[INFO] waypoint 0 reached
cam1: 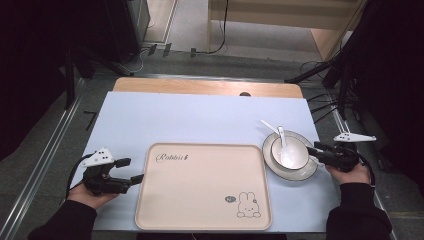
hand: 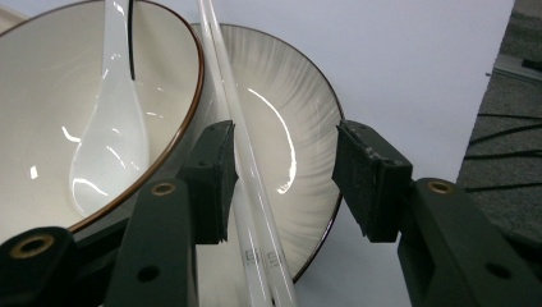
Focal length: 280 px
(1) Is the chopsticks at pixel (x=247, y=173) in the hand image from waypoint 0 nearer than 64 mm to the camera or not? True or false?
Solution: False.
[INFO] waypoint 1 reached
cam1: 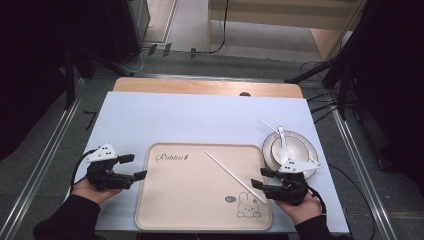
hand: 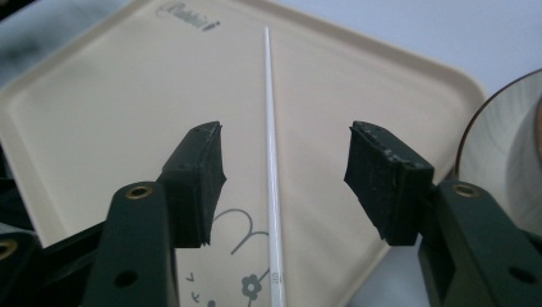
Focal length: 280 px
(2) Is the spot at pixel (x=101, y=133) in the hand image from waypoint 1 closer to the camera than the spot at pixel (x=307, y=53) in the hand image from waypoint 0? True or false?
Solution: False.
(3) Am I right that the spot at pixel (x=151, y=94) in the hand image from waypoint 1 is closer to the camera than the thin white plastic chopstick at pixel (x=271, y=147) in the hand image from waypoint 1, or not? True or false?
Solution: False.
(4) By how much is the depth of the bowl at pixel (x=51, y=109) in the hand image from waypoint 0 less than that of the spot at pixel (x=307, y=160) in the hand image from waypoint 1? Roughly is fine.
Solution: 44 mm.
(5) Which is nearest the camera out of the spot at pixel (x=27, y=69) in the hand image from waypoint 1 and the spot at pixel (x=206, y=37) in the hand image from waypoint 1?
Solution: The spot at pixel (x=206, y=37) in the hand image from waypoint 1.
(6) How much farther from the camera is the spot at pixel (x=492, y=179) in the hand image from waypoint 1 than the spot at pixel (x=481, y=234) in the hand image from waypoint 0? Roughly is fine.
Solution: 72 mm.
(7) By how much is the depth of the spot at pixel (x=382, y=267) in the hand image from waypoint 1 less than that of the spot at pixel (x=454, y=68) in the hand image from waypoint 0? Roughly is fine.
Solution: 43 mm.
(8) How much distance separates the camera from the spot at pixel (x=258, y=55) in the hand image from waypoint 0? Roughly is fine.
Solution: About 173 mm.
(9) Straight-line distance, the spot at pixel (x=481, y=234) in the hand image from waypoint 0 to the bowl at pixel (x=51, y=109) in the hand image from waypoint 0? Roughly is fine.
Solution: About 176 mm.
